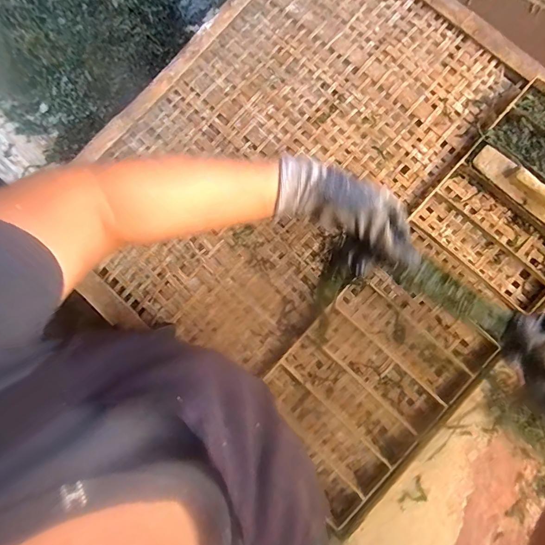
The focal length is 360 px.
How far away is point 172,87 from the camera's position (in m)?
0.665

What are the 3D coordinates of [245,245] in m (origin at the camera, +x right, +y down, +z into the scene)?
(-0.039, -0.046, 0.617)

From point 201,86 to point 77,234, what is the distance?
1.466 feet

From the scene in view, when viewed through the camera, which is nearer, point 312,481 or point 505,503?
point 312,481

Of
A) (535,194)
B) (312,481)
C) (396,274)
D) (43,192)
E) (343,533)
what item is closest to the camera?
(43,192)

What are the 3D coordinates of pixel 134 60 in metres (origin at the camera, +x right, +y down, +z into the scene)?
(-0.292, -0.465, 0.831)

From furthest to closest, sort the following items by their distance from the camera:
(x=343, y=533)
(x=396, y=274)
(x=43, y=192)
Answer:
(x=343, y=533) > (x=396, y=274) > (x=43, y=192)

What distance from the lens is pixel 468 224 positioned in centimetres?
54.0

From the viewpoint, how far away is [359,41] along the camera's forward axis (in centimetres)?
58.9

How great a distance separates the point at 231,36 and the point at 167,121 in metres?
0.190

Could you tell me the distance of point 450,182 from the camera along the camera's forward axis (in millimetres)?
542

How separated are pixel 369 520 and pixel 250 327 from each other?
32.9 centimetres

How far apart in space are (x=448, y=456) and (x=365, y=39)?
0.675 metres

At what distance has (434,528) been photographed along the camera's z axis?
50.5 cm

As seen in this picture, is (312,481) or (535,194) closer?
(312,481)

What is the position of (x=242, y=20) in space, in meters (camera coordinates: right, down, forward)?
(-0.050, -0.452, 0.646)

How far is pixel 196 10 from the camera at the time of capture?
921mm

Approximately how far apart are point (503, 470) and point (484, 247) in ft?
1.069

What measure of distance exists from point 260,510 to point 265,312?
1.147 ft

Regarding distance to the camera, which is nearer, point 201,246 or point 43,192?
point 43,192

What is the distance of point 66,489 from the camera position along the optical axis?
20.9 centimetres

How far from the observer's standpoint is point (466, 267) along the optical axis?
0.537 meters

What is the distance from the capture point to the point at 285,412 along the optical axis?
0.593 metres
